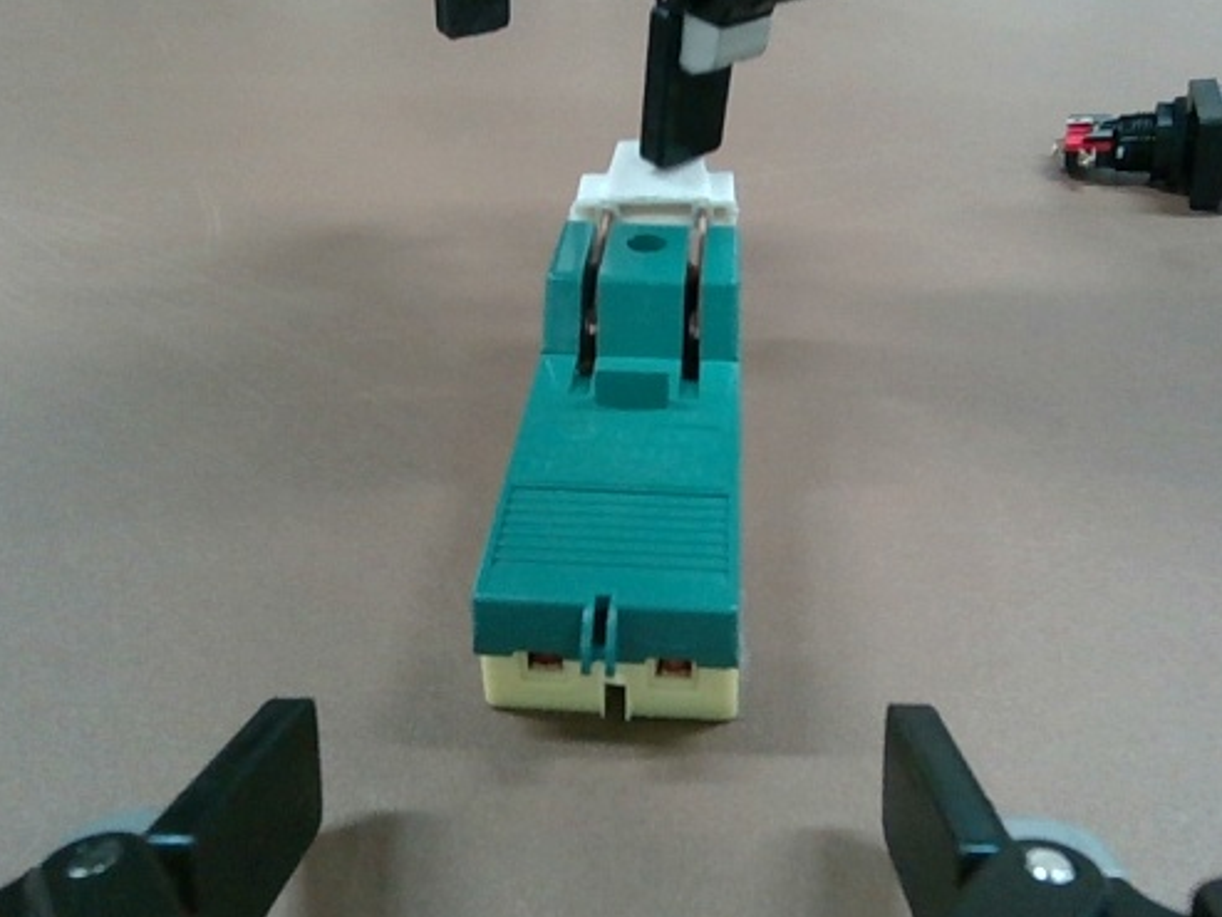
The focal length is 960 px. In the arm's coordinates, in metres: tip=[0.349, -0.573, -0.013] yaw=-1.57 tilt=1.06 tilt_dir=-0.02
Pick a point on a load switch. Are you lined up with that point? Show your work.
Load switch: pixel (618, 509)
Going straight down, the gripper lands at: (601, 758)
Gap right in the image ~ 0.003 m
Gap up in the image ~ 0.027 m
Image right, in the arm's axes = (cos(yaw), sin(yaw)) = (cos(-1.57), sin(-1.57)) = (0.001, -1.000)
Image up, in the arm's axes = (-sin(yaw), cos(yaw)) = (1.000, 0.001)
Move = gap right * image right + gap up * image up = 0.003 * (0.001, -1.000) + 0.027 * (1.000, 0.001) = (0.027, -0.003) m
Target = tip + move = (0.349, -0.573) + (0.027, -0.003) = (0.376, -0.576) m
Distance to move = sqrt(0.027**2 + (-0.003)**2) = 0.027 m
Lined up (within 0.02 m)? 0.027 >= 0.02, so no
